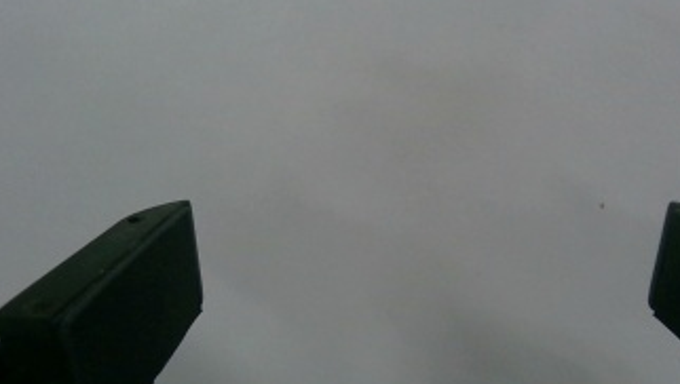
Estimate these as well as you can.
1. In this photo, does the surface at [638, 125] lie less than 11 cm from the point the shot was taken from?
no
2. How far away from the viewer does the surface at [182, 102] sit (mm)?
205
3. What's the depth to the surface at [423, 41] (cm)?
20.1
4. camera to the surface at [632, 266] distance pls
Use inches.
5.8
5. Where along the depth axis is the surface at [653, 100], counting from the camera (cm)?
17.2
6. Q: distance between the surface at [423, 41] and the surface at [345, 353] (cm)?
13.5
